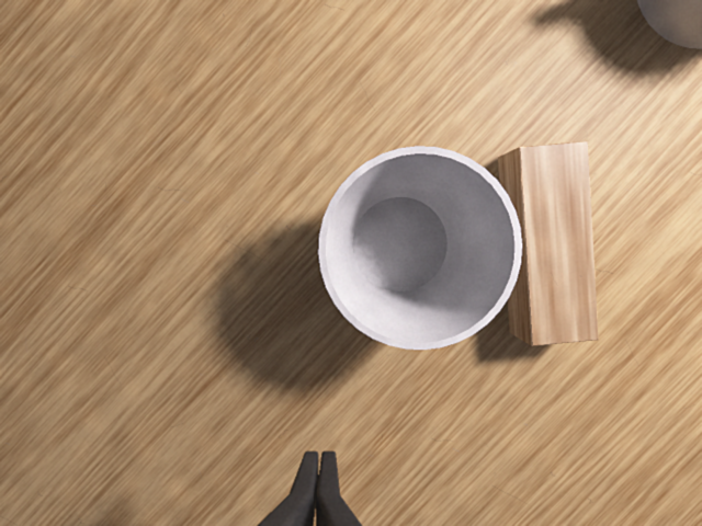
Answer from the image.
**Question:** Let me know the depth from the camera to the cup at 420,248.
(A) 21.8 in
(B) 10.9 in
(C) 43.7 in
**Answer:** B

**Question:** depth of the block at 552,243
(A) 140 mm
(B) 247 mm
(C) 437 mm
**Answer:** B

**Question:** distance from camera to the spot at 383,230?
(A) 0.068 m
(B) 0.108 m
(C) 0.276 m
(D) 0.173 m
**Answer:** C

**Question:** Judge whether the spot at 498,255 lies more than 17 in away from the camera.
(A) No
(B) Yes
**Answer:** A

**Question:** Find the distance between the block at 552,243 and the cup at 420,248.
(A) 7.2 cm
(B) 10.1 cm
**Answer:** A

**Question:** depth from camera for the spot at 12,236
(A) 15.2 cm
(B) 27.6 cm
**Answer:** B

